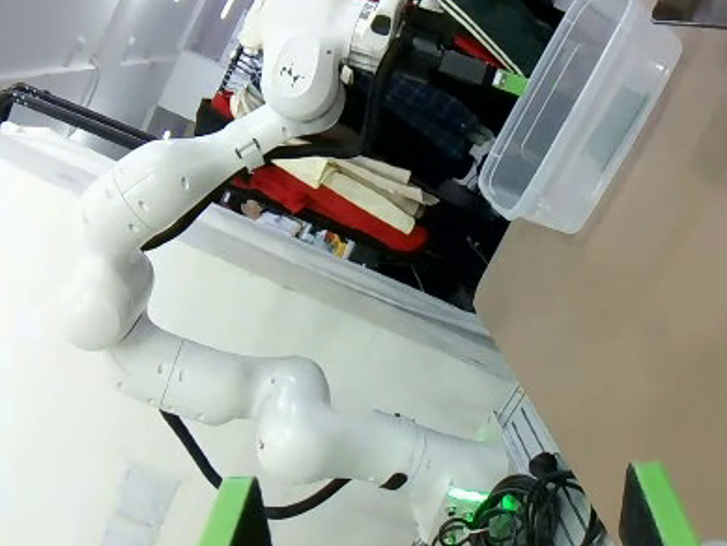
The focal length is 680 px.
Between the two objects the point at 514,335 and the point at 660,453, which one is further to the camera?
the point at 514,335

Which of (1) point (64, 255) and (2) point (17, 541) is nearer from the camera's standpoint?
(1) point (64, 255)

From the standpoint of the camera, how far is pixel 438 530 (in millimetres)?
991

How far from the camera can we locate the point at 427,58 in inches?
30.51

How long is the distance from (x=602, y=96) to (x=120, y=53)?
14.118 feet

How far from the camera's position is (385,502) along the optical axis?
7.245 ft

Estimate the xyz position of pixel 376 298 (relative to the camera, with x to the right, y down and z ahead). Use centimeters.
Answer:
(4.3, 8.4, 225.2)

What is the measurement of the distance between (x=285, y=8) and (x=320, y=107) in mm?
136

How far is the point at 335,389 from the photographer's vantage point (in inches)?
83.63

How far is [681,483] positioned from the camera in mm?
488

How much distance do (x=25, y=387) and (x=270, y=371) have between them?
1500 mm

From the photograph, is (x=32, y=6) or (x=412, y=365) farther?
(x=32, y=6)

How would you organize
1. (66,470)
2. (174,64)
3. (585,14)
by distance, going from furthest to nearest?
(174,64) → (66,470) → (585,14)

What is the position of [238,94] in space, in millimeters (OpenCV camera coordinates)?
(-386, -540, 1988)

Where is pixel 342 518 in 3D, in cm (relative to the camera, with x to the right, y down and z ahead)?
(-8.2, 84.1, 221.9)

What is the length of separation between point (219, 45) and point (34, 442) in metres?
4.953

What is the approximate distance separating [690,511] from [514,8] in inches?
64.14

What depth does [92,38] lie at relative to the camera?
12.004 feet

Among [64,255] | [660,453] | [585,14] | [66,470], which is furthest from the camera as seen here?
[66,470]

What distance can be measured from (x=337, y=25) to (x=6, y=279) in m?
1.647

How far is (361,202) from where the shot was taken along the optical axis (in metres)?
2.099

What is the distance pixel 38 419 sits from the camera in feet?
6.886

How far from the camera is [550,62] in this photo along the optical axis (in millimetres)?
894
